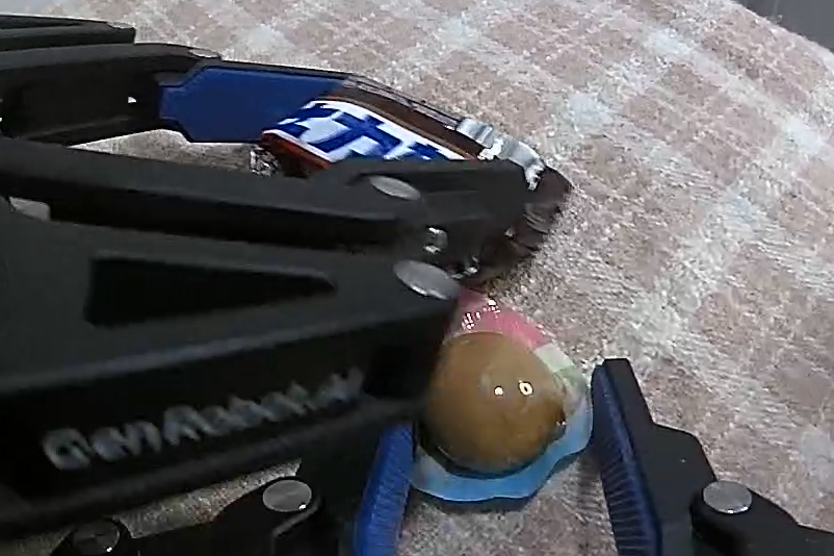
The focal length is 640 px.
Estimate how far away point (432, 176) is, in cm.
10.9
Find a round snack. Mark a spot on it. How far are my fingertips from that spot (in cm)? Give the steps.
Where the fingertips would meet: at (502, 390), depth ~ 12.9 cm
Round snack: at (491, 403), depth ~ 10.9 cm
Forward = object depth - fingertip depth = 10.9 - 12.9 = -2.0 cm
Right of the fingertips ~ -0.2 cm
Down from the fingertips ~ -0.3 cm
Straight-line distance = sqrt(forward**2 + right**2 + down**2) = sqrt((-2.0)**2 + (-0.2)**2 + (-0.3)**2) = 2.0 cm
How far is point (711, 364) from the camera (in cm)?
12.7
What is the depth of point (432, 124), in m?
0.140
